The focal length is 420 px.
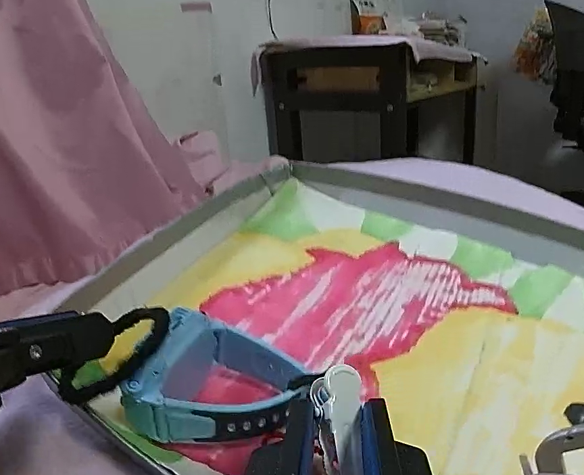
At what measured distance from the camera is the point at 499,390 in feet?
0.536

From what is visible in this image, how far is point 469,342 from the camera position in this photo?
193mm

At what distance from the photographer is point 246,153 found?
1058mm

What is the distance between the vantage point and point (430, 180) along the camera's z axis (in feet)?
1.417

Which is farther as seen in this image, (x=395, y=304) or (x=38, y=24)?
(x=38, y=24)

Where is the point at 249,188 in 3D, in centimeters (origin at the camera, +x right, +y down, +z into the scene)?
(-3.3, -3.8, 31.5)

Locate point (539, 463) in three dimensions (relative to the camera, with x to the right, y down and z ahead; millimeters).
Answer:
(72, 63, 92)

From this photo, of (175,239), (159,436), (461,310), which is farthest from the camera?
(175,239)

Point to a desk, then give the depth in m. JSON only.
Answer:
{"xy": [369, 87], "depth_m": 0.939}

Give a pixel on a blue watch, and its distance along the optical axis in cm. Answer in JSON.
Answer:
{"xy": [207, 385], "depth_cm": 16.7}

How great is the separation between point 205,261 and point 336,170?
0.428ft

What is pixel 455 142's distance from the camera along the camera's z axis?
191.6 cm

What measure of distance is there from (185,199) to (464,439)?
58.0 cm

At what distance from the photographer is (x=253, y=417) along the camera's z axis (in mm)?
138

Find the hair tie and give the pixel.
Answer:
[146, 324]

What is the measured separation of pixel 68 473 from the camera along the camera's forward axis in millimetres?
130

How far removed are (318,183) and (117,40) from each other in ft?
1.983

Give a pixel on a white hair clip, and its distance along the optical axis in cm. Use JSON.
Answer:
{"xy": [345, 432], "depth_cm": 10.1}

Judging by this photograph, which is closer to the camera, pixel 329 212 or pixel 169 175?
pixel 329 212

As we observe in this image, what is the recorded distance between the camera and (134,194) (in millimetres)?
564

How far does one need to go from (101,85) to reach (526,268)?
22.29 inches
